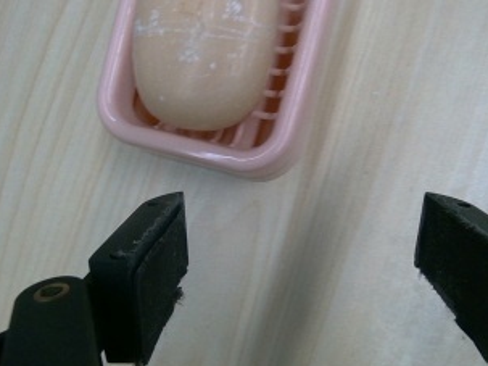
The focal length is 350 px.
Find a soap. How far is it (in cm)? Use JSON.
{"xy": [202, 39], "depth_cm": 12.7}
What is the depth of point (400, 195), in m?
0.158
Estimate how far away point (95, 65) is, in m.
0.180
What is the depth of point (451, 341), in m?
0.153
